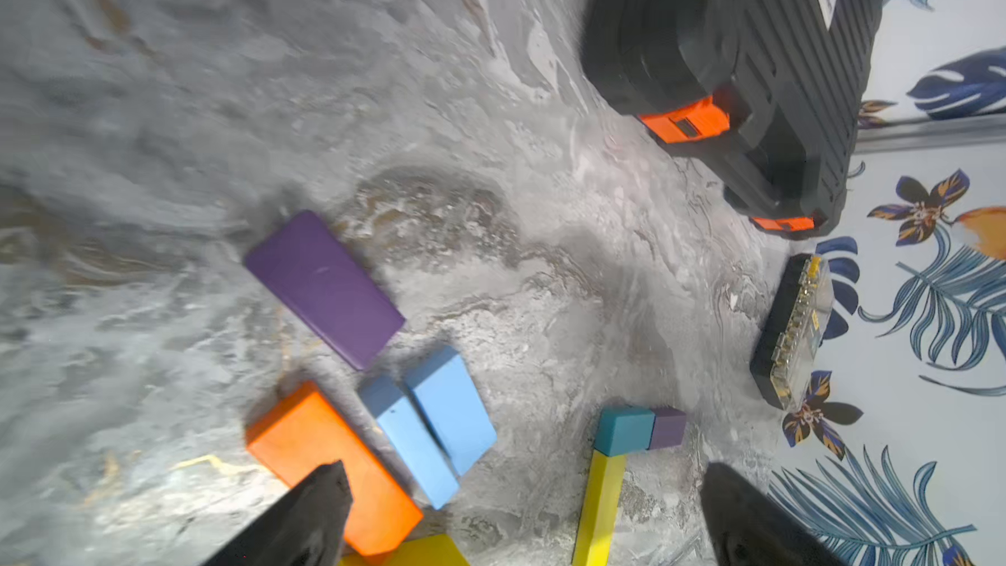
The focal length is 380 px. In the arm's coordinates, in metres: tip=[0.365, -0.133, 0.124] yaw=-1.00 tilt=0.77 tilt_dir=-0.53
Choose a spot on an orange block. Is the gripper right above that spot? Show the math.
Orange block: pixel (303, 435)
Where the gripper would land: (372, 361)
Gap right in the picture ≈ -0.033 m
Gap up in the picture ≈ -0.017 m
Picture right, in the arm's axes = (cos(yaw), sin(yaw)) = (cos(-1.00), sin(-1.00)) = (0.540, -0.841)
Picture up, in the arm's axes = (-sin(yaw), cos(yaw)) = (0.841, 0.540)
Move = gap right × picture right + gap up × picture up = -0.033 × (0.540, -0.841) + (-0.017) × (0.841, 0.540) = (-0.032, 0.019) m
Goal = tip + move = (0.365, -0.133) + (-0.032, 0.019) = (0.333, -0.114) m
Length of the move = √((-0.032)² + 0.019²) = 0.037 m
Lined up (within 0.02 m)? 0.037 ≥ 0.02, so no
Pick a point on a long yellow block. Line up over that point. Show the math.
Long yellow block: pixel (606, 470)
Where the gripper would land: (372, 361)
Gap right in the picture ≈ 0.163 m
Gap up in the picture ≈ -0.118 m
Picture right, in the arm's axes = (cos(yaw), sin(yaw)) = (cos(-1.00), sin(-1.00)) = (0.540, -0.841)
Picture up, in the arm's axes = (-sin(yaw), cos(yaw)) = (0.841, 0.540)
Move = gap right × picture right + gap up × picture up = 0.163 × (0.540, -0.841) + (-0.118) × (0.841, 0.540) = (-0.011, -0.201) m
Goal = tip + move = (0.365, -0.133) + (-0.011, -0.201) = (0.354, -0.334) m
Length of the move = √((-0.011)² + (-0.201)²) = 0.201 m
Lined up already (within 0.02 m)? 0.201 ≥ 0.02, so no
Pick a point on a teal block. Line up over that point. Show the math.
Teal block: pixel (624, 433)
Where the gripper would land: (372, 361)
Gap right in the picture ≈ 0.185 m
Gap up in the picture ≈ -0.097 m
Picture right, in the arm's axes = (cos(yaw), sin(yaw)) = (cos(-1.00), sin(-1.00)) = (0.540, -0.841)
Picture up, in the arm's axes = (-sin(yaw), cos(yaw)) = (0.841, 0.540)
Move = gap right × picture right + gap up × picture up = 0.185 × (0.540, -0.841) + (-0.097) × (0.841, 0.540) = (0.018, -0.208) m
Goal = tip + move = (0.365, -0.133) + (0.018, -0.208) = (0.383, -0.341) m
Length of the move = √(0.018² + (-0.208)²) = 0.209 m
Lined up already (within 0.02 m)? 0.209 ≥ 0.02, so no
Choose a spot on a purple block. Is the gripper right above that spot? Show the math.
Purple block: pixel (299, 262)
Where the gripper would land: (372, 361)
Gap right in the picture ≈ -0.029 m
Gap up in the picture ≈ 0.049 m
Picture right, in the arm's axes = (cos(yaw), sin(yaw)) = (cos(-1.00), sin(-1.00)) = (0.540, -0.841)
Picture up, in the arm's axes = (-sin(yaw), cos(yaw)) = (0.841, 0.540)
Move = gap right × picture right + gap up × picture up = -0.029 × (0.540, -0.841) + 0.049 × (0.841, 0.540) = (0.026, 0.051) m
Goal = tip + move = (0.365, -0.133) + (0.026, 0.051) = (0.391, -0.082) m
Length of the move = √(0.026² + 0.051²) = 0.057 m
Lined up (within 0.02 m)? 0.057 ≥ 0.02, so no
